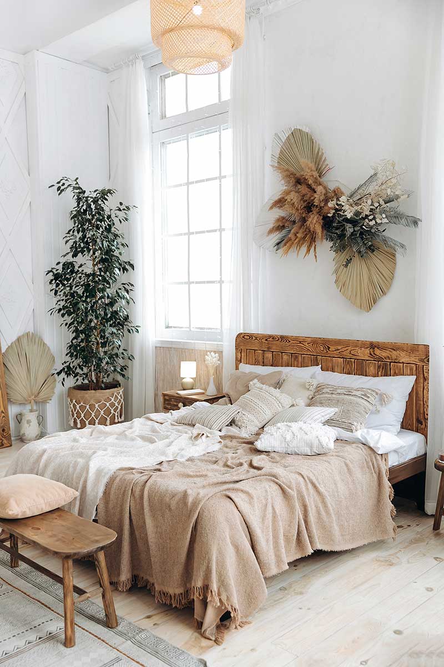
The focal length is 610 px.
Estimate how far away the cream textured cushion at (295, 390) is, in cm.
385.0
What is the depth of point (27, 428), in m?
5.445
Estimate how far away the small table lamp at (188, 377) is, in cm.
501.2
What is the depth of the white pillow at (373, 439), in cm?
331.2
